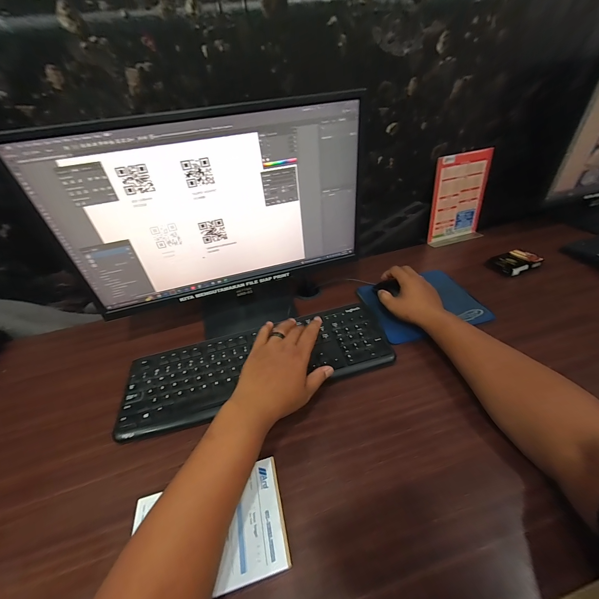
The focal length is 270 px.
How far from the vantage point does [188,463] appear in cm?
26.4

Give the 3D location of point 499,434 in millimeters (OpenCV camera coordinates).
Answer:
(259, 175, 348)

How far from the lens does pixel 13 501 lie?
1.133ft

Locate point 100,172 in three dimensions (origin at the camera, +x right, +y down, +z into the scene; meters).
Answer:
(-0.272, -0.174, 0.367)

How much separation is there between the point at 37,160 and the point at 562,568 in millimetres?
726

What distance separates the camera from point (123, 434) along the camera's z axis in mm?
384

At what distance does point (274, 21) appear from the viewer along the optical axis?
1.373 feet

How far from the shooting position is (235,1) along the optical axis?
1.294ft

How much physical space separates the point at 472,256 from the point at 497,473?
0.50 metres

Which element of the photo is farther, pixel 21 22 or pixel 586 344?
pixel 586 344

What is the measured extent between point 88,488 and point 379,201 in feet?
2.43

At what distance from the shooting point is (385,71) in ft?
1.62

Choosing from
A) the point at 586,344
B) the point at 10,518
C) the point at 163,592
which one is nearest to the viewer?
the point at 163,592

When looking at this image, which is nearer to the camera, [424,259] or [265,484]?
[265,484]

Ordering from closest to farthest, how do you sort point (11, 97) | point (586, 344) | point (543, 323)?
point (11, 97), point (586, 344), point (543, 323)

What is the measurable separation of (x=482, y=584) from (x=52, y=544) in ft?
1.50

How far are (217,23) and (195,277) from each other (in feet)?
1.28

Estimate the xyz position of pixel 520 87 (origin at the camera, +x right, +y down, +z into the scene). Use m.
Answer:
(0.473, -0.454, 0.574)

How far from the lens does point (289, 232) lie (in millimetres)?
496

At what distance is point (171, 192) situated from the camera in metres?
0.41

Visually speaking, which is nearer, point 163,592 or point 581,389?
point 163,592

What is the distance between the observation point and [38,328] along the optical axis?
607mm

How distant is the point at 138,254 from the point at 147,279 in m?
0.05
